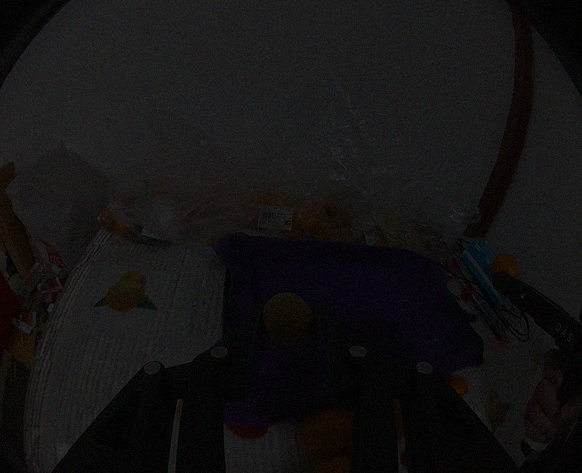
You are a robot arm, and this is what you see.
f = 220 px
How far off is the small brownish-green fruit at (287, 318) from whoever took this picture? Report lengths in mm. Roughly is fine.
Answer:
103
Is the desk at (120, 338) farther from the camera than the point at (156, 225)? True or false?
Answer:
False
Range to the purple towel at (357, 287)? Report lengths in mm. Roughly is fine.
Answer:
304
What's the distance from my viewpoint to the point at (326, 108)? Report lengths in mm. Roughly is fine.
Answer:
193
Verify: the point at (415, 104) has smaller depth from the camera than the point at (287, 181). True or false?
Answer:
False
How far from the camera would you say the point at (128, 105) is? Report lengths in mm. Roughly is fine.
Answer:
280
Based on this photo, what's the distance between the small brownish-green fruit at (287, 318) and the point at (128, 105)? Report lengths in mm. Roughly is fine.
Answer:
479
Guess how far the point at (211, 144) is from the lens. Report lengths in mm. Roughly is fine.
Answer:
214
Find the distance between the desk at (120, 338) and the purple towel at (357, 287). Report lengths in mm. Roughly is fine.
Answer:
306
